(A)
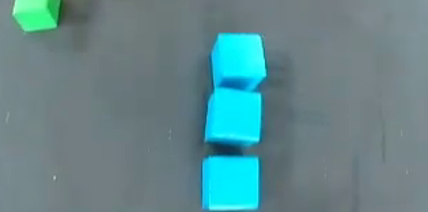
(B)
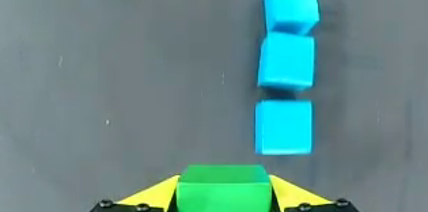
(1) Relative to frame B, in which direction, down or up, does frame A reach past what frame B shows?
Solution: Up
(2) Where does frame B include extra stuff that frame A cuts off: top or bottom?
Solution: Bottom
